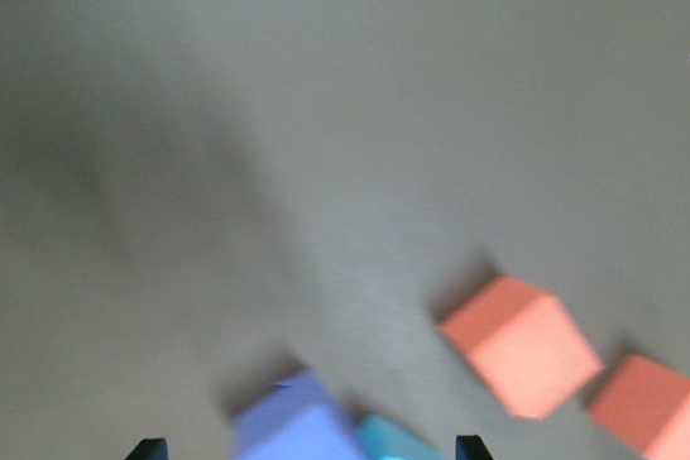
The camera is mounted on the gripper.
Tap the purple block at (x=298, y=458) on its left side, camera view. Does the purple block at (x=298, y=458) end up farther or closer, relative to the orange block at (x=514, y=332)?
closer

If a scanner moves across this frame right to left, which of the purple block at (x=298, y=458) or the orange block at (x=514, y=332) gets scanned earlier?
the orange block

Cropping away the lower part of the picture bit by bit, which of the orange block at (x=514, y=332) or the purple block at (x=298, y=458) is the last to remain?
the orange block

